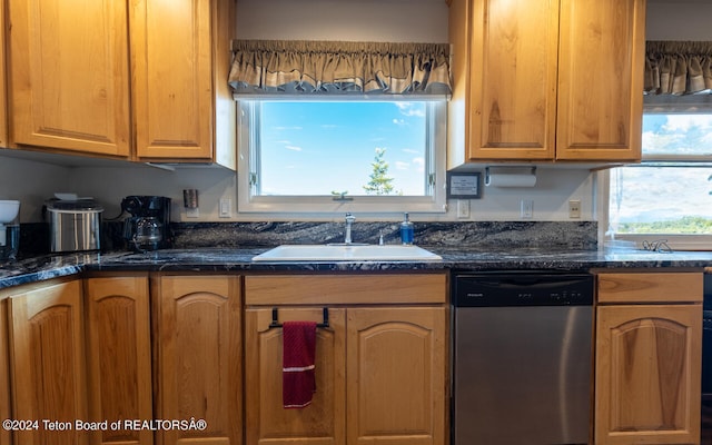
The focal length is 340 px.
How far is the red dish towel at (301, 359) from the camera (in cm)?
138.5
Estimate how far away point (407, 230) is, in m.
1.94
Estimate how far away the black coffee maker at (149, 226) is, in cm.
178.1
